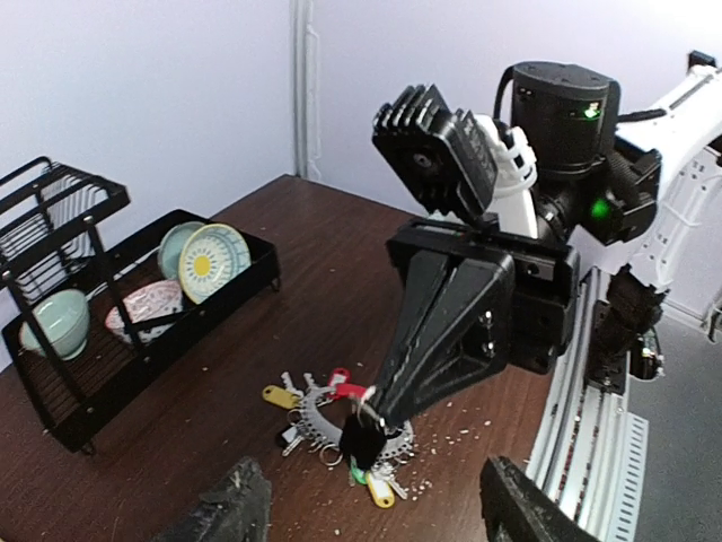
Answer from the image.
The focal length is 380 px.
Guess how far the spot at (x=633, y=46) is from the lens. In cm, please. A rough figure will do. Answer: About 43 cm.
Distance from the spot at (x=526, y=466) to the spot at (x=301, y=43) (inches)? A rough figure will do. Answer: About 35 in.
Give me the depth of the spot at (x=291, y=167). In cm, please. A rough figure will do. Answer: About 92 cm.
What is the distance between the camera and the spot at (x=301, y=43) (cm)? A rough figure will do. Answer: About 73 cm.
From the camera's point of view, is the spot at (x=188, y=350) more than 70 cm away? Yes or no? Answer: No.
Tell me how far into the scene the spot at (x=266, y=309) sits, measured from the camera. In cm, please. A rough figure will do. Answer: About 55 cm.
